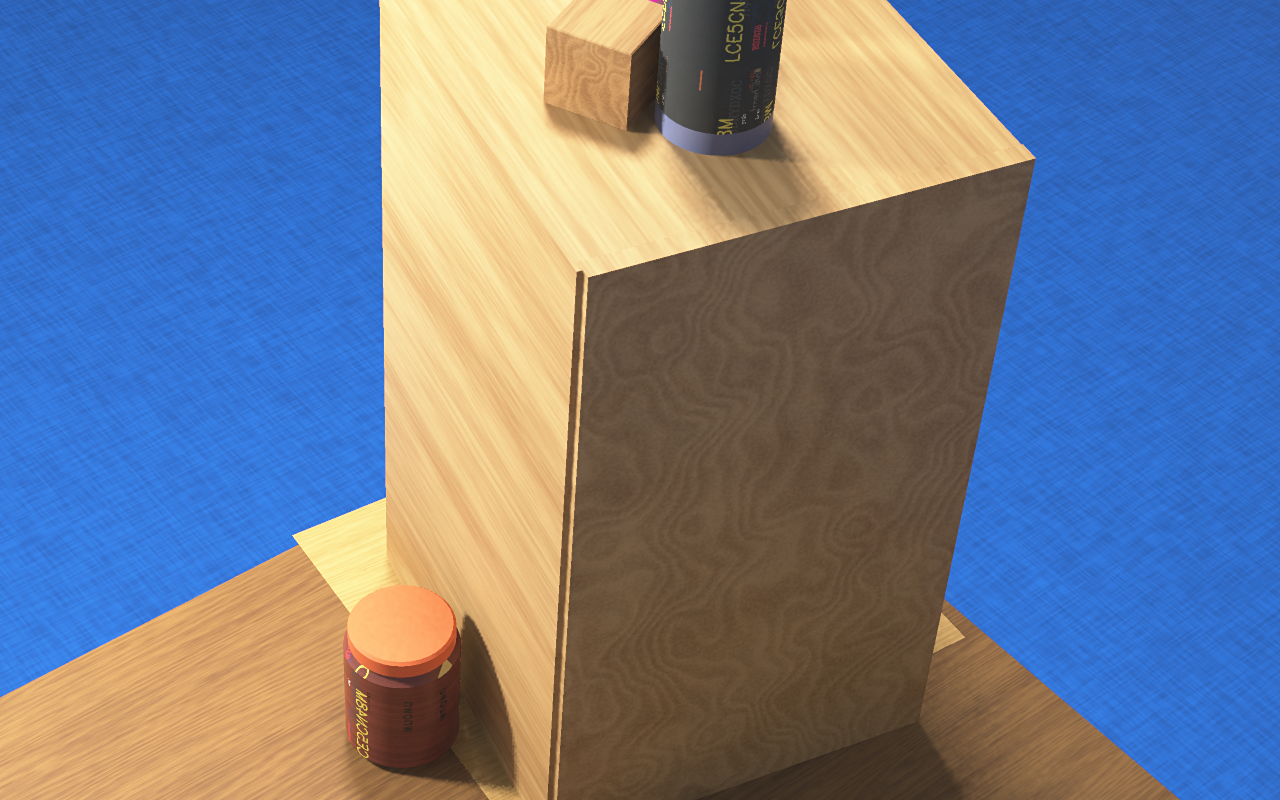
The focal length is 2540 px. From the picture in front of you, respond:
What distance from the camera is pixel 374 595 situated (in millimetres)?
1686

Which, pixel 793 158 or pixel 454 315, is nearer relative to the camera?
pixel 793 158

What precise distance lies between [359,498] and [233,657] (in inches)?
52.66

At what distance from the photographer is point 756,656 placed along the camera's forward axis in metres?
1.64

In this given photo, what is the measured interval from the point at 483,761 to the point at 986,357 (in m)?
0.46

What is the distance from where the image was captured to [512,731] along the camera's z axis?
5.512ft

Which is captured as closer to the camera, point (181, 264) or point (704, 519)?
point (704, 519)

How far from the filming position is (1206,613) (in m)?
3.06

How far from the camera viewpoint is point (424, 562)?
69.66 inches

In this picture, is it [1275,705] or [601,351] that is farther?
[1275,705]

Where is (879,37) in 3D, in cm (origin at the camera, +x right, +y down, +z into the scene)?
(14.3, -21.7, 151.8)

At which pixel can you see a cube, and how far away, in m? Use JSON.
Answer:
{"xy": [604, 59], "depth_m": 1.409}

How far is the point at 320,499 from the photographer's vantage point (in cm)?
311.1

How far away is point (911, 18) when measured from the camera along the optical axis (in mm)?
3948

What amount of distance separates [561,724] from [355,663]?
0.16 meters

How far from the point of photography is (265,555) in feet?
9.96

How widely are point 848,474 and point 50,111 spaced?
2.35 m

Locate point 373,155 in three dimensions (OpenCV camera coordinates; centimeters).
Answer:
(-37.9, -34.8, 361.6)
